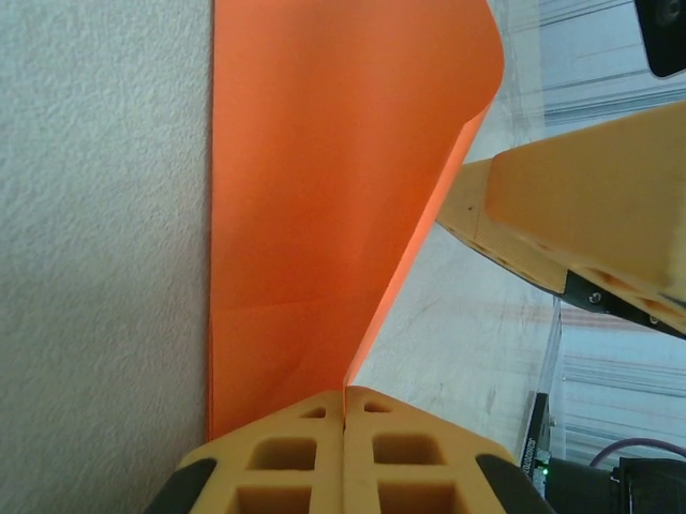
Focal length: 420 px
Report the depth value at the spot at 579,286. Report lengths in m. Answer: around 0.155 meters
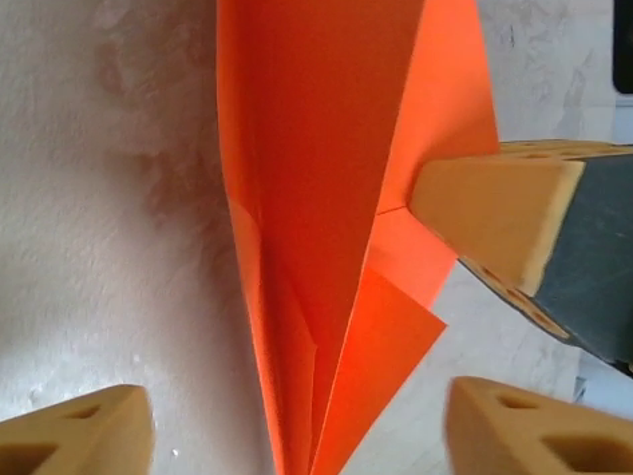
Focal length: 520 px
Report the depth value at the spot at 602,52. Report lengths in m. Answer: around 0.491 meters
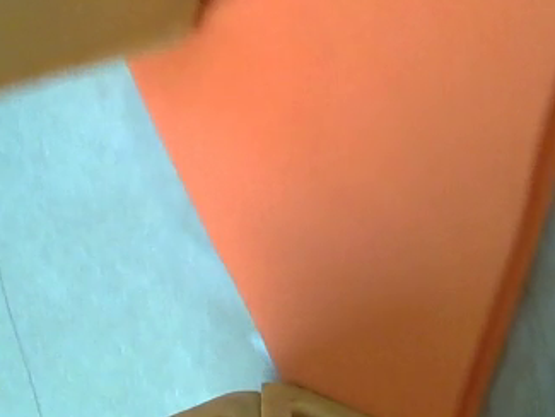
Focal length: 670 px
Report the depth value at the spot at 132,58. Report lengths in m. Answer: around 0.094 meters
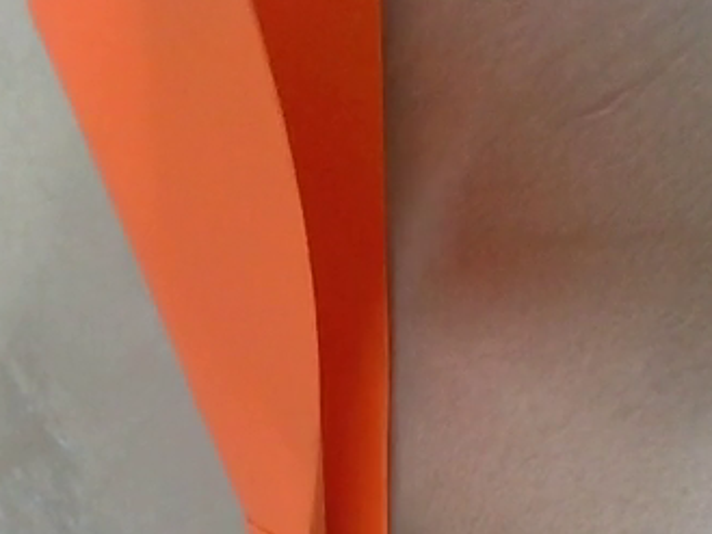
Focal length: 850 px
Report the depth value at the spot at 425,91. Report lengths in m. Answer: around 0.110 meters
